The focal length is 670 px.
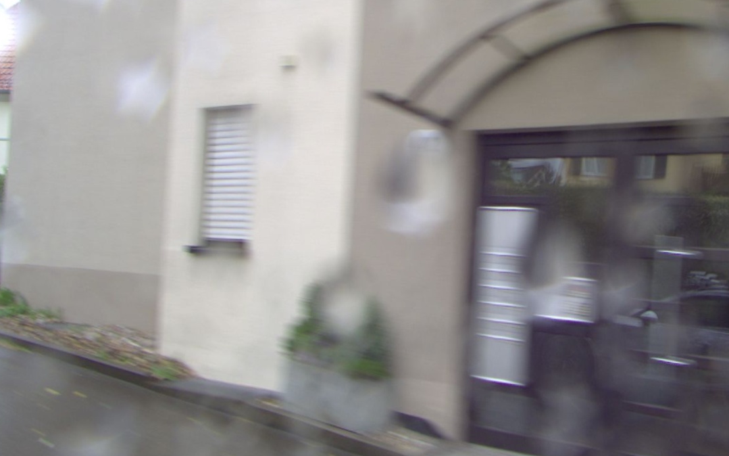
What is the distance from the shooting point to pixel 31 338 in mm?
6882

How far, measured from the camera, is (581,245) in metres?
6.48

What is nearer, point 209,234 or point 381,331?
point 381,331

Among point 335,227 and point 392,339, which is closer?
point 392,339

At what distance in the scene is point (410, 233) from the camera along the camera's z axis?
4.93 metres

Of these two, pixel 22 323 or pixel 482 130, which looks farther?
pixel 22 323

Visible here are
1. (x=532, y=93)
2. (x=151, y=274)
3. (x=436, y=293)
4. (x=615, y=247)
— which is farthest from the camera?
(x=151, y=274)

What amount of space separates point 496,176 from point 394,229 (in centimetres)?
87

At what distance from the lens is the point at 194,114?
20.8ft

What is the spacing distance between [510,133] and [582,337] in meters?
1.45

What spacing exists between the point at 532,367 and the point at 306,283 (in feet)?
6.49

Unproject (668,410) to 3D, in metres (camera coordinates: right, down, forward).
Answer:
(3.05, 1.76, 6.33)

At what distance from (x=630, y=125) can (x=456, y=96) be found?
4.17ft

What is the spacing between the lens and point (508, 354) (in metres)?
4.39

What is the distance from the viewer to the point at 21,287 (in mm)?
8675

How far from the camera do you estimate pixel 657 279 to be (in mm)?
6406

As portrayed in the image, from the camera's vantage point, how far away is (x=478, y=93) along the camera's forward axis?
4.65 meters

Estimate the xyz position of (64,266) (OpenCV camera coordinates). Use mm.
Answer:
(-3417, 440, 8168)

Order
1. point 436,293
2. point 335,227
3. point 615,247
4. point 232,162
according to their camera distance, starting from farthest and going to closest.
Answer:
point 232,162, point 335,227, point 436,293, point 615,247

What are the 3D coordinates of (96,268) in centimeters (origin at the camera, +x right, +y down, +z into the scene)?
(-295, 45, 786)

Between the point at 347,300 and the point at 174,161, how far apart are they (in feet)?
7.61

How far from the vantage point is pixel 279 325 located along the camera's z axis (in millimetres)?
5576

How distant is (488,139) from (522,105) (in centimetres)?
33
